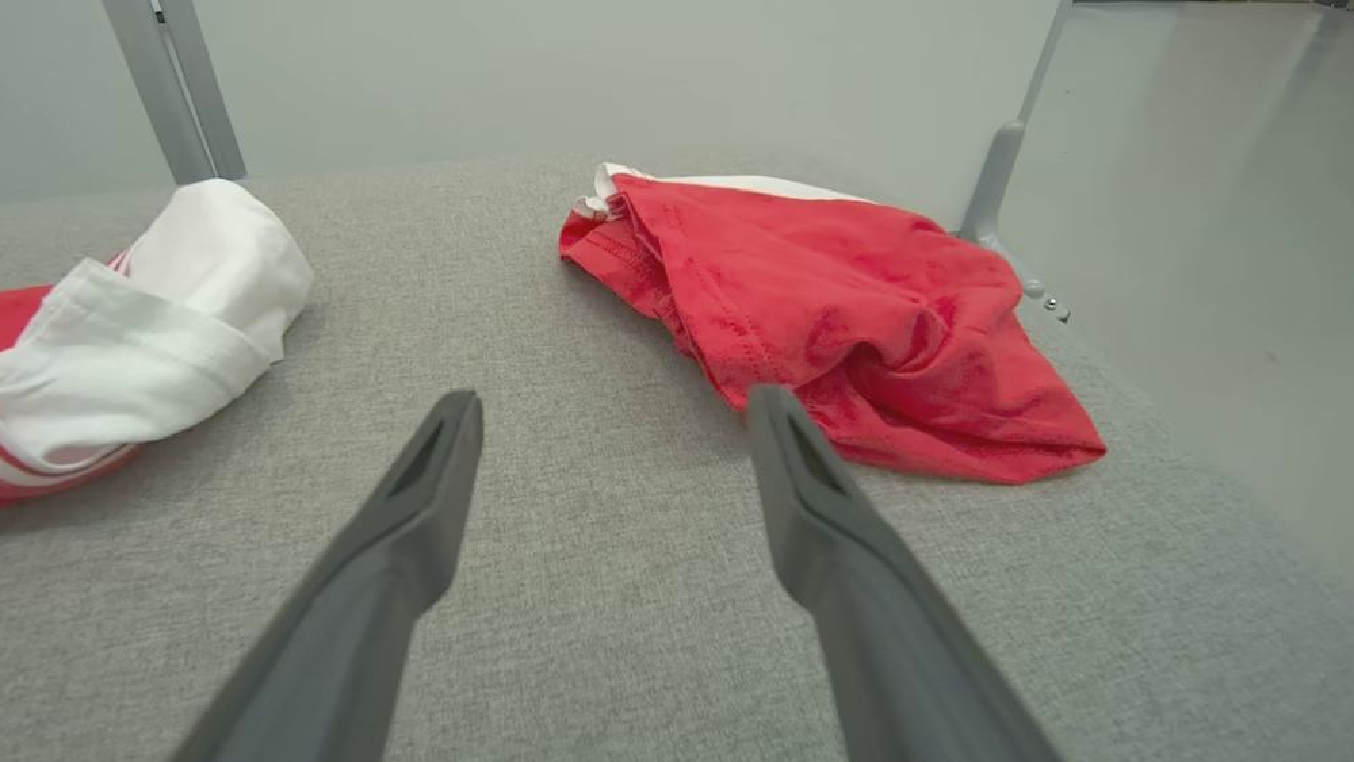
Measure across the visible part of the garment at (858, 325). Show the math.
True size ~ 22.5 cm
Edge pixels: (576, 203), (1094, 427)
Apparent size = sqrt((1094 - 576)**2 + (427 - 203)**2) = 564 px
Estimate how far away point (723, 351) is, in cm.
20.1
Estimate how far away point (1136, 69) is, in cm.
258.4
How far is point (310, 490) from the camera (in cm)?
21.1
